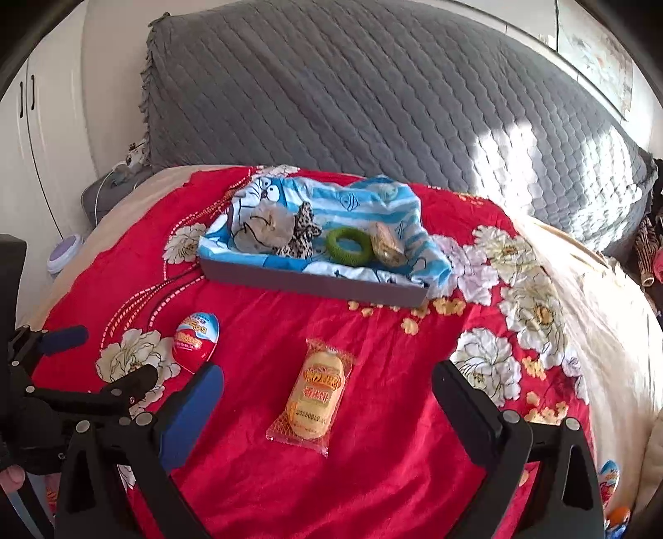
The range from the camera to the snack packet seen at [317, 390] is 20.6 cm.
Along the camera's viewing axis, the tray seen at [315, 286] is 30.1 cm out.
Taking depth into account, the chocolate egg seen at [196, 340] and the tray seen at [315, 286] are 14.9 cm apart.
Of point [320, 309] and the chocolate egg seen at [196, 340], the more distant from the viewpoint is point [320, 309].
